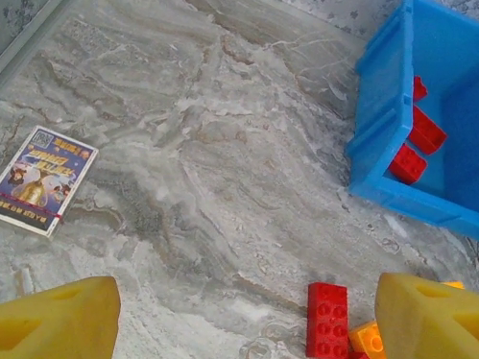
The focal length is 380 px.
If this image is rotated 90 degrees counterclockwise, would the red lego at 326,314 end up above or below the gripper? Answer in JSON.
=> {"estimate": "above"}
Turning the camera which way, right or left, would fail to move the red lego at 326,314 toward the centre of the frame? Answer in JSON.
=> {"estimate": "left"}
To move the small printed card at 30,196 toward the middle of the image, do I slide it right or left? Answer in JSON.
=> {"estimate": "right"}
